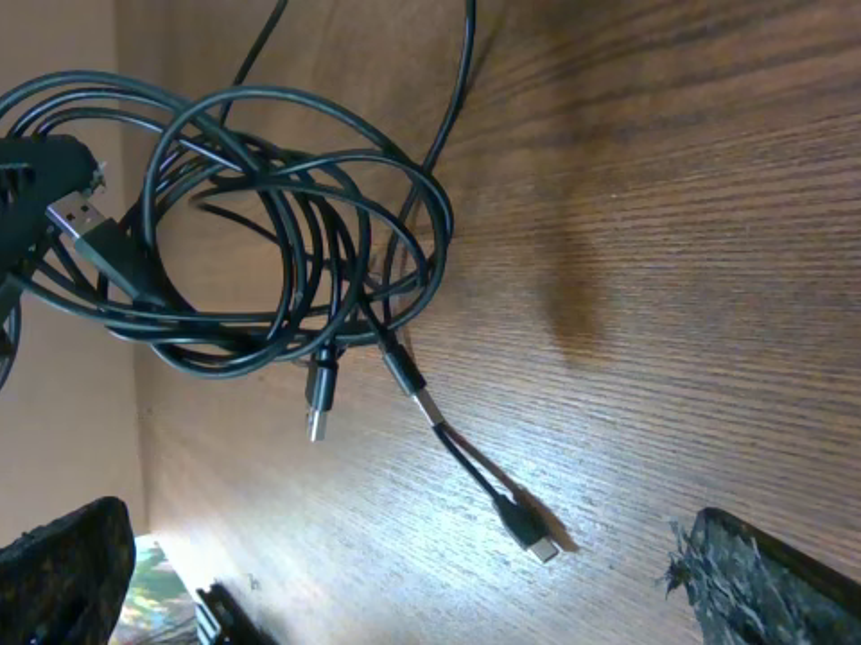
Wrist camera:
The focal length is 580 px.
Operator: How far ahead along the tool axis is the smaller plug at (521,520) from the TCP (centimeters)?
Robot: 9.1 cm forward.
Operator: Is the smaller plug at (521,520) to the gripper's left or to its right?
Robot: Right, judging by the image.
